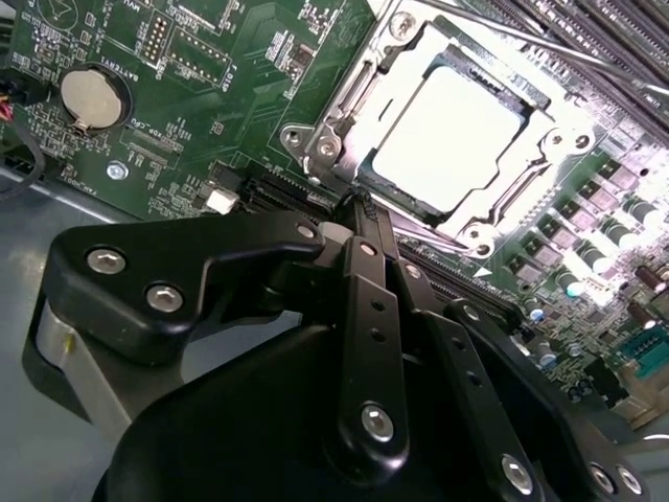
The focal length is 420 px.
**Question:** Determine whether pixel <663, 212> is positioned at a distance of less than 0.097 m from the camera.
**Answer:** no

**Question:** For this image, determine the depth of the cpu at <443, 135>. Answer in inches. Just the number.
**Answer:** 6

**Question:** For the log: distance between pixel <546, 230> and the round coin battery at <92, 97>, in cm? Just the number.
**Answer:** 18

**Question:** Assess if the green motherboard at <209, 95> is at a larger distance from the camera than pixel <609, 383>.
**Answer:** no

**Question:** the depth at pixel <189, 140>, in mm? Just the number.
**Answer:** 156

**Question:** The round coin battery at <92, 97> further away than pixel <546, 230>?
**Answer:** no

